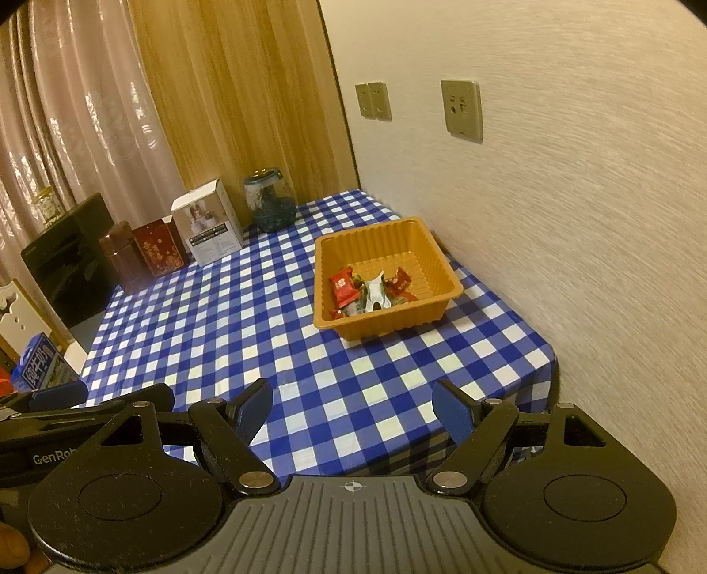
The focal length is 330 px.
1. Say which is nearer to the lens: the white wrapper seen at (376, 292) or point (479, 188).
Point (479, 188).
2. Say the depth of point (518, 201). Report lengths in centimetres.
38.2 cm.
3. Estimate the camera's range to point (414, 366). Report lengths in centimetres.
44.3 cm.
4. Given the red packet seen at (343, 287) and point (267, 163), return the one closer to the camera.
The red packet seen at (343, 287).
